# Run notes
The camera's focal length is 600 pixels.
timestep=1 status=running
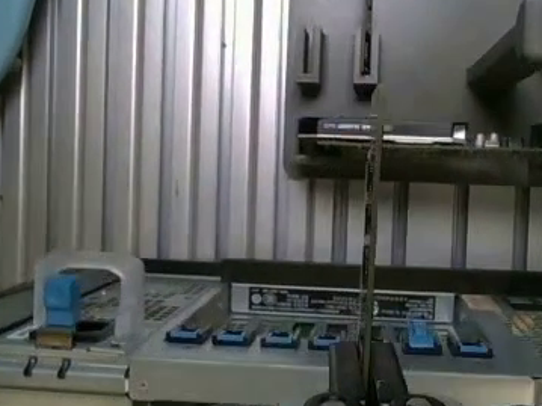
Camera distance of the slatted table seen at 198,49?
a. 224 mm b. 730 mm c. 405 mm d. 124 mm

c

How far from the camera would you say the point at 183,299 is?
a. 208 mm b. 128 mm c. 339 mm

c

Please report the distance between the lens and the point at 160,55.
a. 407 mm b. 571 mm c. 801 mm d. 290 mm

a

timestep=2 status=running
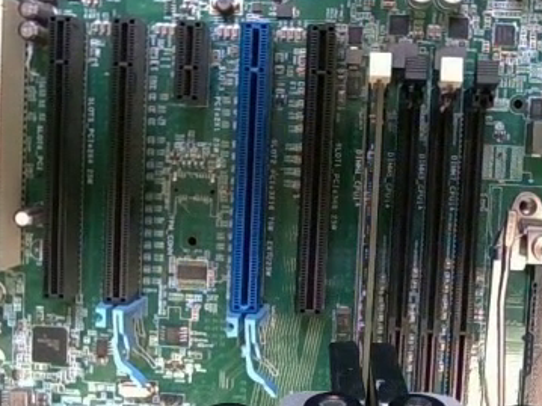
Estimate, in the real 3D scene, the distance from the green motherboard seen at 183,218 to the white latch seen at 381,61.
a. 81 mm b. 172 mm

a

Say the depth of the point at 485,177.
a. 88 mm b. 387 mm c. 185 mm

c

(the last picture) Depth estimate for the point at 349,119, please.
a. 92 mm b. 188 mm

b

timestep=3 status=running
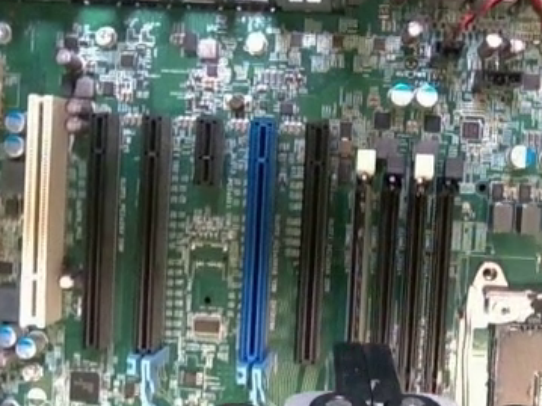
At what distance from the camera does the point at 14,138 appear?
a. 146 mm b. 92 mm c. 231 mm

c

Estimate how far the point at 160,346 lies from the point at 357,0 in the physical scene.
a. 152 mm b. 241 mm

a

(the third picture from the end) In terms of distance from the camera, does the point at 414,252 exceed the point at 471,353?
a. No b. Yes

b

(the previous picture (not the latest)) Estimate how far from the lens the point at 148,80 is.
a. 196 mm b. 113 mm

a

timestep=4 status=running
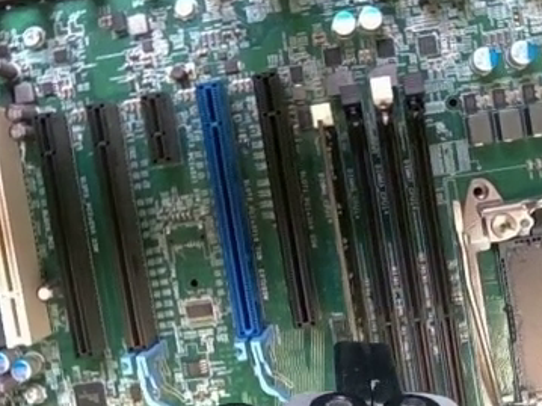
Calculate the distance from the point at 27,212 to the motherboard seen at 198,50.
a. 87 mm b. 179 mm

a

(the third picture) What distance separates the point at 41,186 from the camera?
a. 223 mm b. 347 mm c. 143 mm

a

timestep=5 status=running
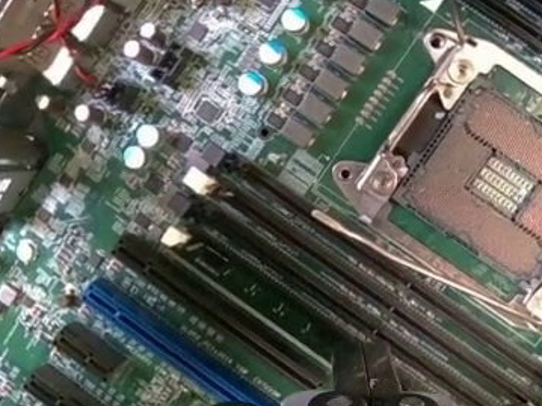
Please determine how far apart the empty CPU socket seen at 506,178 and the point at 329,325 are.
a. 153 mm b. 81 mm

b

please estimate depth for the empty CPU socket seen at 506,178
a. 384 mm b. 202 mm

b

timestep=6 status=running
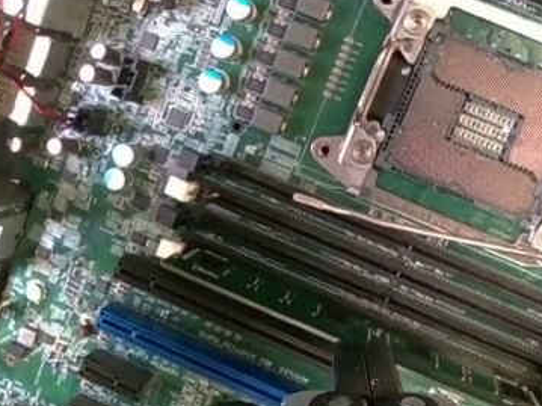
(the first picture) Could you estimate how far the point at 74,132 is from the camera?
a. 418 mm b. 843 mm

a

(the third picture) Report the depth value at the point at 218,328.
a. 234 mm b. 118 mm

a

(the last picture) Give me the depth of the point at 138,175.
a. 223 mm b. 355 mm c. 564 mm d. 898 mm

a

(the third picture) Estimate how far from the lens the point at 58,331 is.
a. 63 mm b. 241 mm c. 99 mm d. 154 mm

b

